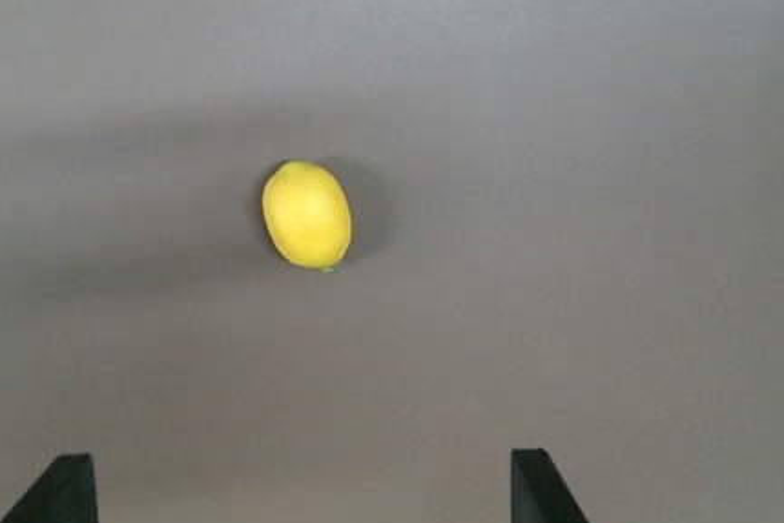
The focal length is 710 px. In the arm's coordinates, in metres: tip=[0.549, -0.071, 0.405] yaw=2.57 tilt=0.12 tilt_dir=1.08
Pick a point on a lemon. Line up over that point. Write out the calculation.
Lemon: at (305, 205)
Where the gripper would land: (329, 161)
Offset right in the image ≈ -0.016 m
Offset up in the image ≈ -0.022 m
Image right, in the arm's axes = (cos(yaw), sin(yaw)) = (cos(2.57), sin(2.57)) = (-0.841, 0.541)
Image up, in the arm's axes = (-sin(yaw), cos(yaw)) = (-0.541, -0.841)
Move = offset right × image right + offset up × image up = -0.016 × (-0.841, 0.541) + (-0.022) × (-0.541, -0.841) = (0.025, 0.010) m
Target = tip + move = (0.549, -0.071) + (0.025, 0.010) = (0.574, -0.061) m
Distance to move = √(0.025² + 0.010²) = 0.027 m
Lined up already (within 0.02 m)? 0.027 ≥ 0.02, so no
